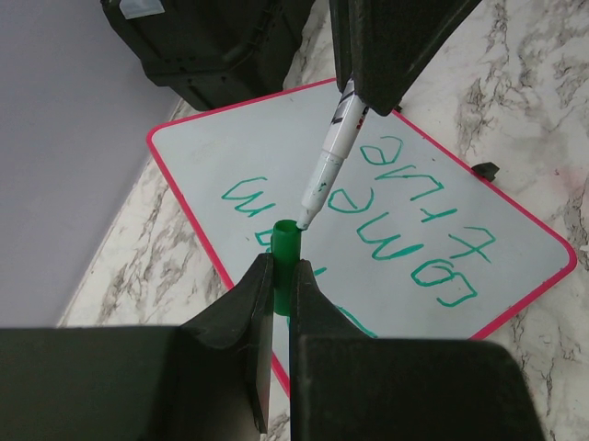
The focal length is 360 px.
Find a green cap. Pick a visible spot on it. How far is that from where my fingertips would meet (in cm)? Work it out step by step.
Where the fingertips would meet: at (281, 270), depth ~ 14.9 cm
Green cap: at (286, 241), depth ~ 13.7 cm
Forward = object depth - fingertip depth = 13.7 - 14.9 = -1.2 cm
Right of the fingertips ~ 0.2 cm
Down from the fingertips ~ -1.3 cm
Distance = sqrt(forward**2 + right**2 + down**2) = sqrt((-1.2)**2 + 0.2**2 + (-1.3)**2) = 1.8 cm
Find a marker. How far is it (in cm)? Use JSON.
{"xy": [329, 161], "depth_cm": 12.1}
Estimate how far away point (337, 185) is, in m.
0.35
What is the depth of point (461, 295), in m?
0.28
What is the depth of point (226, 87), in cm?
51.6
